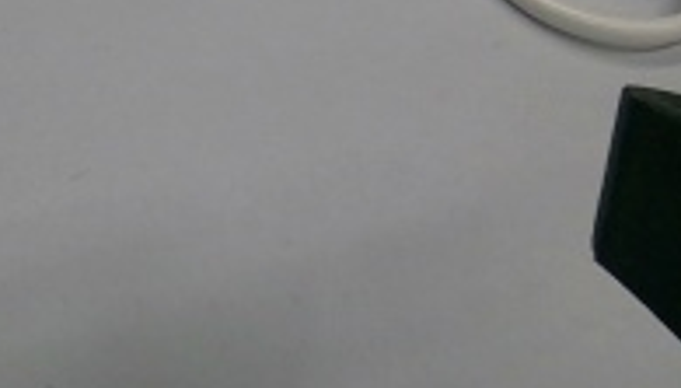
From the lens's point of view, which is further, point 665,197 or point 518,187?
point 518,187

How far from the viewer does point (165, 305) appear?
15.3cm

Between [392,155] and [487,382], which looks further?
[392,155]

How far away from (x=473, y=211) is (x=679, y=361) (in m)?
0.049

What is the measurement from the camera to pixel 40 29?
0.186 metres

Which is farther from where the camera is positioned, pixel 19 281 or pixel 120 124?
pixel 120 124

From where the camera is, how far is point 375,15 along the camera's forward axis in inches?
8.32

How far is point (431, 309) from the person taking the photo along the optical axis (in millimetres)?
165

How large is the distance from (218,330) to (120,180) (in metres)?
0.042

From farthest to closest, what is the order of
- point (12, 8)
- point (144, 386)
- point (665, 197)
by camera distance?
1. point (12, 8)
2. point (144, 386)
3. point (665, 197)

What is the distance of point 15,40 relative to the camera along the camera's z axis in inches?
7.18

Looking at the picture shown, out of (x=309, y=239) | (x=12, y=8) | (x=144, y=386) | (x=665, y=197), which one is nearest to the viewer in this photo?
(x=665, y=197)

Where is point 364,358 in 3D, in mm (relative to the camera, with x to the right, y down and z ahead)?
(4, 32, 156)

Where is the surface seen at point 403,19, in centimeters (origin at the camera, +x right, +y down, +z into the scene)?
(1.7, -4.9, 21.3)

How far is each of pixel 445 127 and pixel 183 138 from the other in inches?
2.55

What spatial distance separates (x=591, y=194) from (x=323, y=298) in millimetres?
72

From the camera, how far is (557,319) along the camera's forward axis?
16.9 centimetres

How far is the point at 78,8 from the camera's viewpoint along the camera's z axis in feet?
0.632

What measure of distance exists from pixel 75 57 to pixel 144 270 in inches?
2.50

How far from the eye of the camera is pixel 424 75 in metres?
0.202

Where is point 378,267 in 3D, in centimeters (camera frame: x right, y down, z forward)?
(0.7, 1.5, 16.8)

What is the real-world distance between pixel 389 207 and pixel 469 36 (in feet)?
0.210

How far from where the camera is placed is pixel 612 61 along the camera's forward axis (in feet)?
0.715
